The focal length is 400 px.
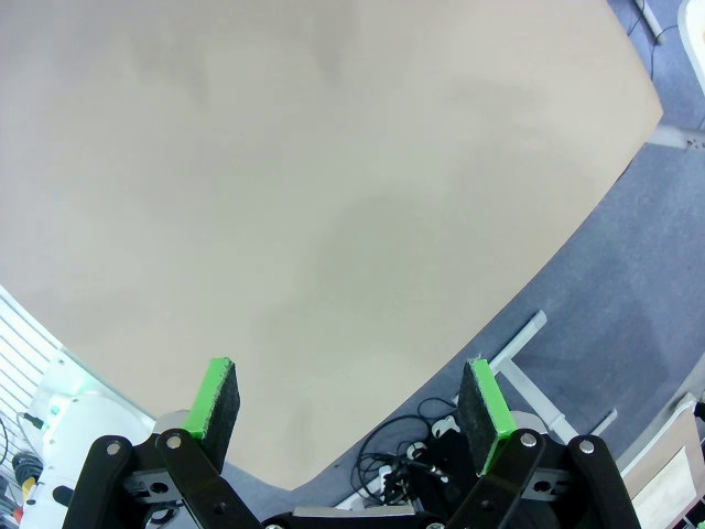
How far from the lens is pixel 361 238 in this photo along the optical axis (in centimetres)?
31.3

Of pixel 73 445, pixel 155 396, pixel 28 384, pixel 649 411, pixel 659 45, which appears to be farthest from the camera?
pixel 649 411

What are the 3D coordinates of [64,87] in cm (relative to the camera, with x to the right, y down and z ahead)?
(-22.1, -14.1, 22.6)

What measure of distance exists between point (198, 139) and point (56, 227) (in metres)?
0.141

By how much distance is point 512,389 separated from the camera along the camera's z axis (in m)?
1.532

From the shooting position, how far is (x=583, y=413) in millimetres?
1735

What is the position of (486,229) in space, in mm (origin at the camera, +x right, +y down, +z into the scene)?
(114, -36, 331)

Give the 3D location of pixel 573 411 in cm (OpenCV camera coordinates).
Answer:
(109.4, 69.4, 170.5)

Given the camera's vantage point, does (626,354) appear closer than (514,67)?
No

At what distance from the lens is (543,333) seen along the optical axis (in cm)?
148.3

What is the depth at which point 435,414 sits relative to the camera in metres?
1.520

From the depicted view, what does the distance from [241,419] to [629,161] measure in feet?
1.531

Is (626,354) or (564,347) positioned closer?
(564,347)

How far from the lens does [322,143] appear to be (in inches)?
11.16

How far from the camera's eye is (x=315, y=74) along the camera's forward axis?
10.43 inches

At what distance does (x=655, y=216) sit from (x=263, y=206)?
5.991ft

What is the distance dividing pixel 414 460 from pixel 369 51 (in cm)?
146.7

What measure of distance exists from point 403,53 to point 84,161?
0.842ft

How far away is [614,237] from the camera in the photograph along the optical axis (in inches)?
55.35

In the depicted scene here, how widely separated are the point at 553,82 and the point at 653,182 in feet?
5.135

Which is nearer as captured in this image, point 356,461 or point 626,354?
point 356,461

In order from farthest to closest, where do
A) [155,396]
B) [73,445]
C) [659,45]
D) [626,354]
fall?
[626,354] > [659,45] > [73,445] > [155,396]

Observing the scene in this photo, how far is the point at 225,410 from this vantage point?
114mm
